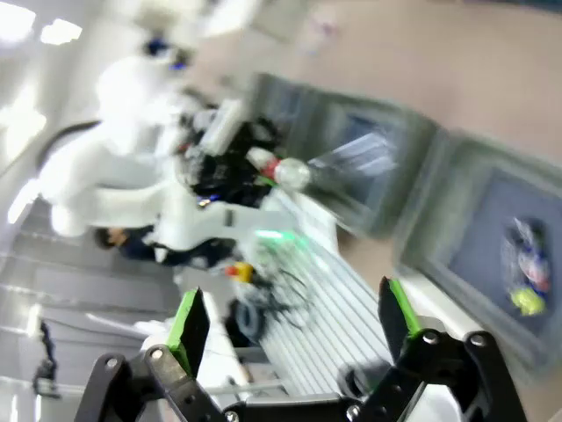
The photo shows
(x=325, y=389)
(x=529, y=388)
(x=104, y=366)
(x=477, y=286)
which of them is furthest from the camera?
(x=325, y=389)

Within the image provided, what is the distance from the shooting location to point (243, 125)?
50.4cm

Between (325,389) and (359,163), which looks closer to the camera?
(359,163)

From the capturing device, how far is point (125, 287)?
393.1 cm

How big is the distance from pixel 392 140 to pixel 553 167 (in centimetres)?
34.5

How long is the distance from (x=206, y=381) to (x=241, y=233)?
23.58 inches

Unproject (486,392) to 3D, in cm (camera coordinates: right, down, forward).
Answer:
(5.8, 4.9, 6.8)

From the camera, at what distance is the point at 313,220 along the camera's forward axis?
63.1 cm

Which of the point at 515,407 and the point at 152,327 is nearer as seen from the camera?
the point at 515,407

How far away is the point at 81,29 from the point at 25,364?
14.413 feet

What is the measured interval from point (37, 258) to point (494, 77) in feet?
15.000

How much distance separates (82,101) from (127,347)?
386.4 centimetres

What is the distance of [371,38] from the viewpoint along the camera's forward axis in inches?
26.54

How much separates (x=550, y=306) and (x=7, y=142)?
4.228 m

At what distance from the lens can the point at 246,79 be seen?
1849 millimetres

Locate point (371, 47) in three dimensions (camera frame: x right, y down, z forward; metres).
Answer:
(0.214, -0.404, 0.669)

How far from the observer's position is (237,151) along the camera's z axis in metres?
0.516

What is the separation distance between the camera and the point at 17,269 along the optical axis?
2.910 meters

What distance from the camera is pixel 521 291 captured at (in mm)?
327

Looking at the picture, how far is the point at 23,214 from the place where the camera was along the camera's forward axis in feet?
11.729

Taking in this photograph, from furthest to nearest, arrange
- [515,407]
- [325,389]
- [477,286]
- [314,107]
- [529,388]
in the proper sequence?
1. [325,389]
2. [314,107]
3. [477,286]
4. [529,388]
5. [515,407]

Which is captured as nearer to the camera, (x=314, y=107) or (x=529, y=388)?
(x=529, y=388)

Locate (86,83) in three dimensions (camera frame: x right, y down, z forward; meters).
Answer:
(-3.115, -2.156, 4.160)
